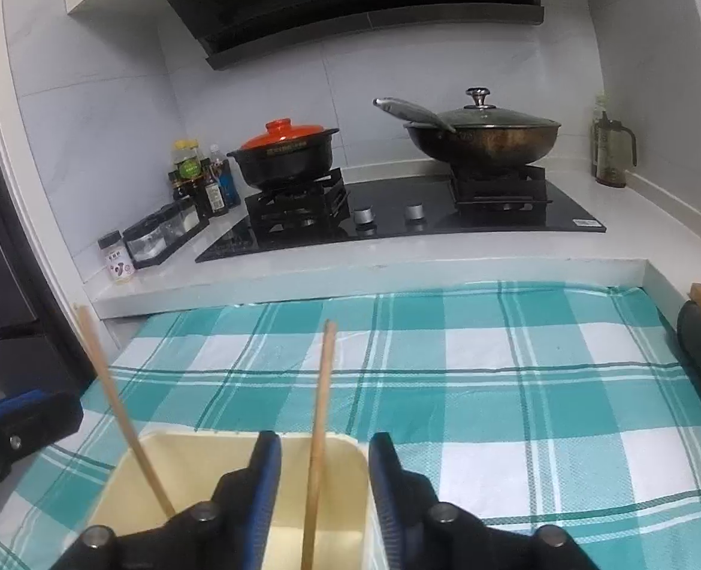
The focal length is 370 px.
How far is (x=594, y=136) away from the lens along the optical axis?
2.593 feet

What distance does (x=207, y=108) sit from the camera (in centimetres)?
98.8

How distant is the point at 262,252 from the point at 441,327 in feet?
1.146

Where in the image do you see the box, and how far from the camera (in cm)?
(198, 463), 19.9 cm

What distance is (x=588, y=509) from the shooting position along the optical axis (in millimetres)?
204

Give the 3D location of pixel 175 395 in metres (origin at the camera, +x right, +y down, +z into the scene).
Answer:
(-0.225, 0.137, 0.420)

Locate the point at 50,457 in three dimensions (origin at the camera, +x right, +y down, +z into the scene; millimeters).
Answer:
(-411, 219, 336)

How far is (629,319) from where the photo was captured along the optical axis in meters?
0.391

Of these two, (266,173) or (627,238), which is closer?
(627,238)

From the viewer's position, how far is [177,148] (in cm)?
93.9

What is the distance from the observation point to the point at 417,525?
0.247 ft

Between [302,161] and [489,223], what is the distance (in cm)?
38.3

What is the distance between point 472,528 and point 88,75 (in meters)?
1.045

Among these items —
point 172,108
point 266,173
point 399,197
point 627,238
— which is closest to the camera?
point 627,238

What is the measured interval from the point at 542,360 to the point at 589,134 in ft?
2.756

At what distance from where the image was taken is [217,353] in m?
0.485

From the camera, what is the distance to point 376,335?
1.498 ft

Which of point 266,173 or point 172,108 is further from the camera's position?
point 172,108
